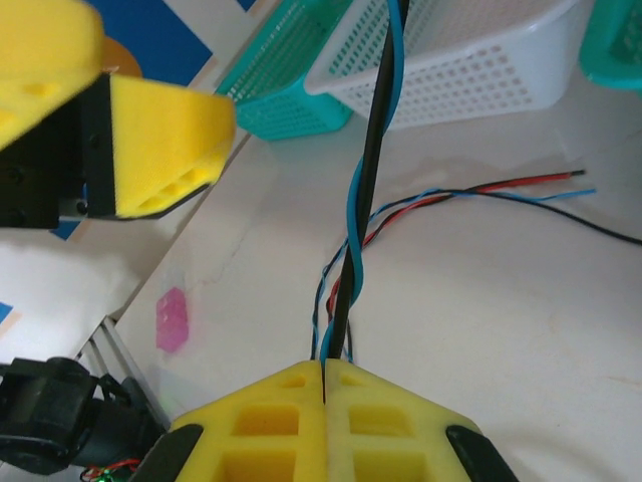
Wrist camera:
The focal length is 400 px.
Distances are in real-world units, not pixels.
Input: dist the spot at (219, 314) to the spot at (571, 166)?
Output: approximately 0.387 metres
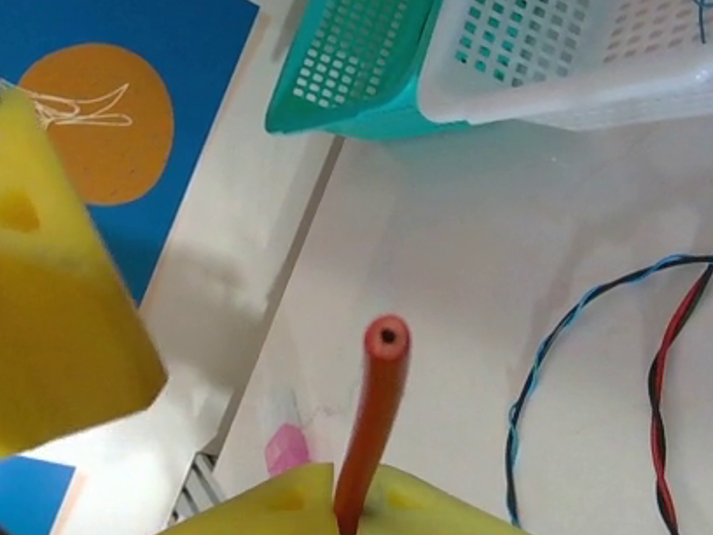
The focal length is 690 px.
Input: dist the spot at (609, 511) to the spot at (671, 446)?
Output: approximately 0.046 metres
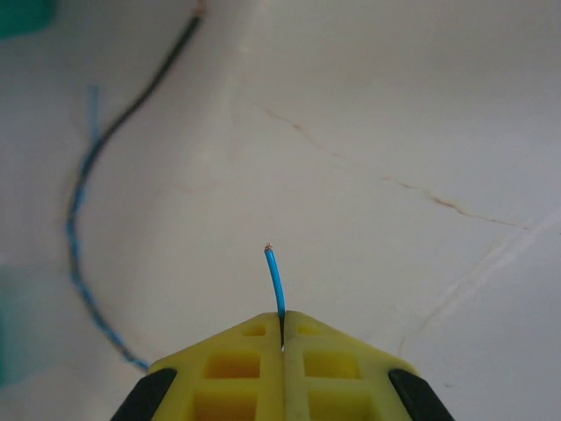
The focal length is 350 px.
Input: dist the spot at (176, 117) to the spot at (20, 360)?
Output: approximately 0.440 metres
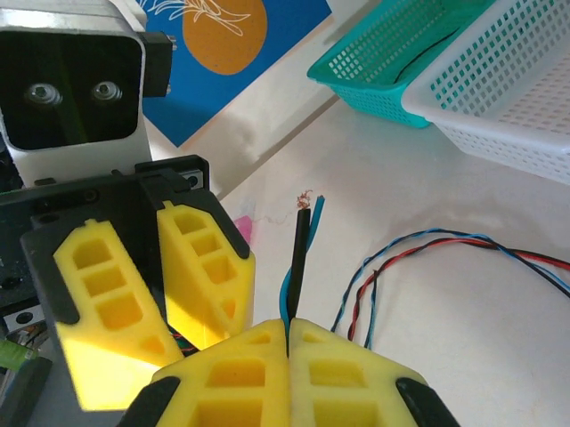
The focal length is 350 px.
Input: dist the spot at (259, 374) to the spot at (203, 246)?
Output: approximately 0.067 metres
